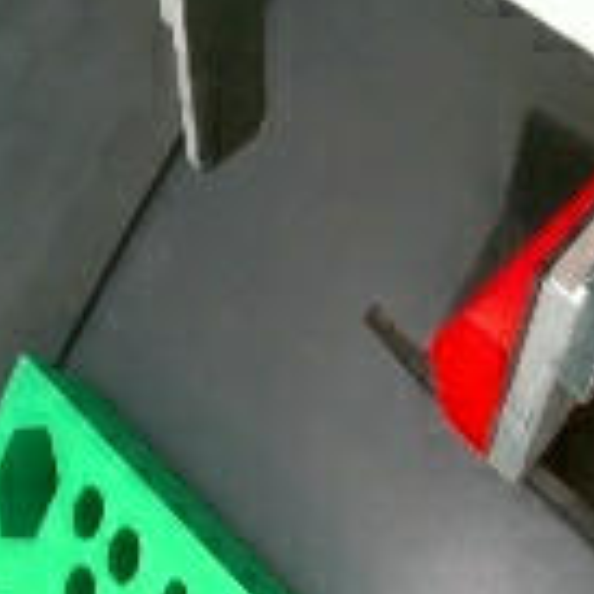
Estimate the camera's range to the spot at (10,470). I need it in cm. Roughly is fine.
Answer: 40 centimeters
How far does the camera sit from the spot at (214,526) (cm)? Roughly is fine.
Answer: 36 centimeters
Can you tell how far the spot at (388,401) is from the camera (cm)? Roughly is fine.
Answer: 35 centimeters
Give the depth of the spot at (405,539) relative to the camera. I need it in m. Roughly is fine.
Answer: 0.33 meters
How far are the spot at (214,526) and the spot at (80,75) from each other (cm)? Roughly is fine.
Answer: 23 centimeters
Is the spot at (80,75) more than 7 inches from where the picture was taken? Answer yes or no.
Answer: Yes
